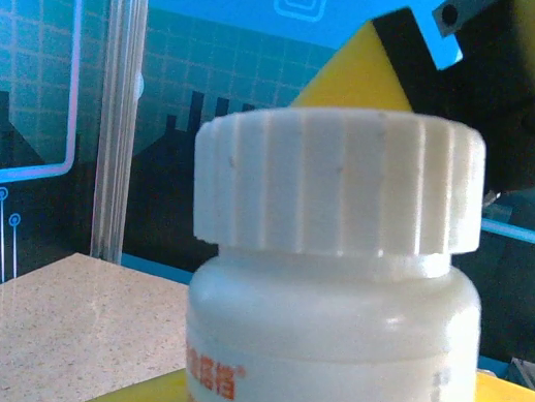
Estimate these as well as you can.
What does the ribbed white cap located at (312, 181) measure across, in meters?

about 0.015 m

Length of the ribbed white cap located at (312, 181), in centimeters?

about 3.6 cm

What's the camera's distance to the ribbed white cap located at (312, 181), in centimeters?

about 4.0 cm

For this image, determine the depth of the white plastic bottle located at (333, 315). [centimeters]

about 4.0 cm

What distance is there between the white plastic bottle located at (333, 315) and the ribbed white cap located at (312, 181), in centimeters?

about 1.3 cm

